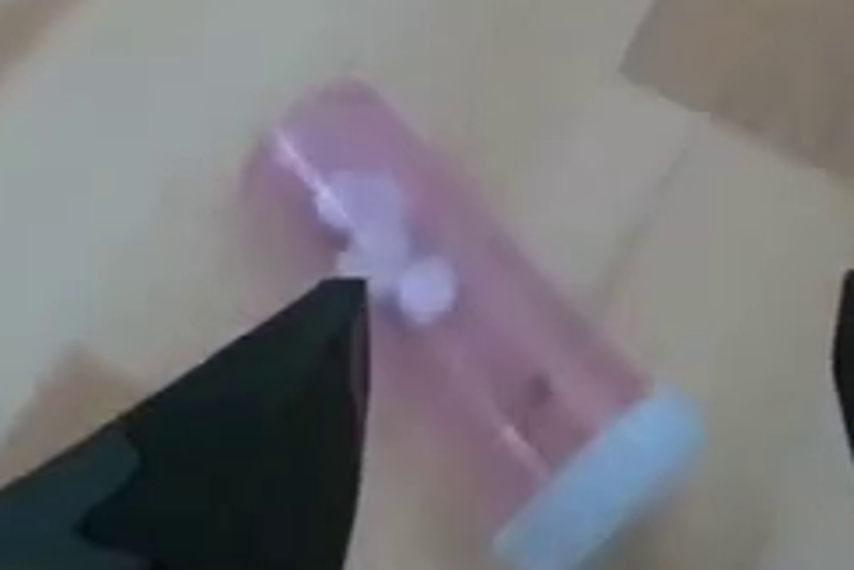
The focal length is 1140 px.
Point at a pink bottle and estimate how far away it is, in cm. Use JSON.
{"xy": [575, 438], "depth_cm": 13.6}
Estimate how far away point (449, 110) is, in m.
0.167
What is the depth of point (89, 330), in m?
0.146
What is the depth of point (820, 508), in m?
0.142
